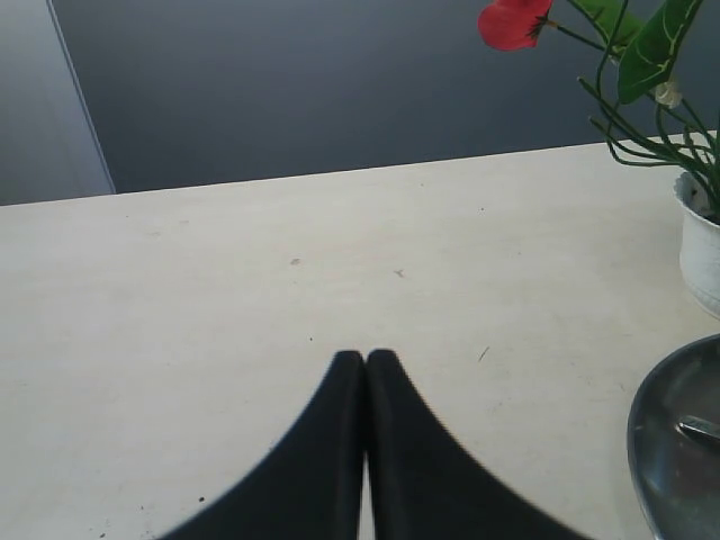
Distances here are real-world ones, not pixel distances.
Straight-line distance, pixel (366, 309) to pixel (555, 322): 15 centimeters.
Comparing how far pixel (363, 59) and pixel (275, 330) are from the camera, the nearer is pixel (275, 330).
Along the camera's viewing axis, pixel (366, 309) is 47 centimeters out.
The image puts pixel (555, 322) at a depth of 44 centimeters.
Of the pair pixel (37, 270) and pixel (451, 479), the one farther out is pixel (37, 270).
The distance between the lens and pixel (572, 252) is 52 centimeters.
